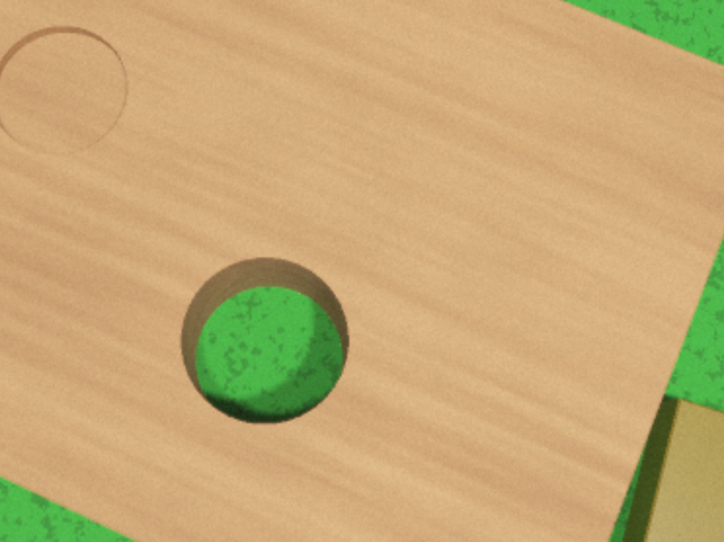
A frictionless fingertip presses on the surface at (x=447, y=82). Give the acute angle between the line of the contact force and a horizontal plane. approx. 90°
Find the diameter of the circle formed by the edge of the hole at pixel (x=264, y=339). approx. 3.6 centimeters
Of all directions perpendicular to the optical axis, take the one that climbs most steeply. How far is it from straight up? approx. 78°
